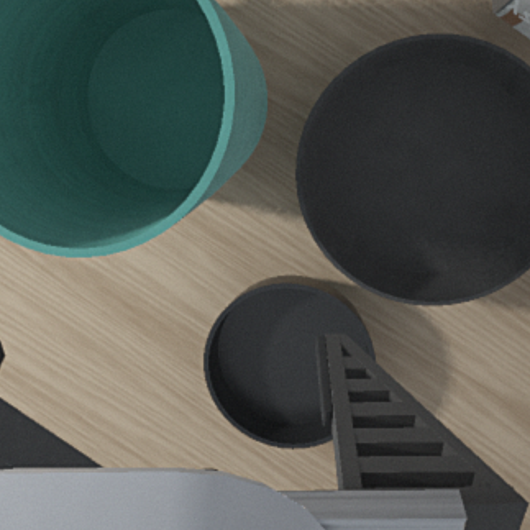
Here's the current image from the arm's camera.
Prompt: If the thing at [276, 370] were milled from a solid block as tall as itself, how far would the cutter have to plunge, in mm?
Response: 17mm

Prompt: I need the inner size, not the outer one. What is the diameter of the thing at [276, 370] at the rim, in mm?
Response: 75mm

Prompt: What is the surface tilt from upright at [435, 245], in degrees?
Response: 90°

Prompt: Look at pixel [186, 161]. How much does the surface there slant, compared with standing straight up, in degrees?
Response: 90°

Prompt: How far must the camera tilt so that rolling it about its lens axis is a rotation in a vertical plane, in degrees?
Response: 75°

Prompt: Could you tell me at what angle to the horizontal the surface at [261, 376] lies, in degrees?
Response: 0°

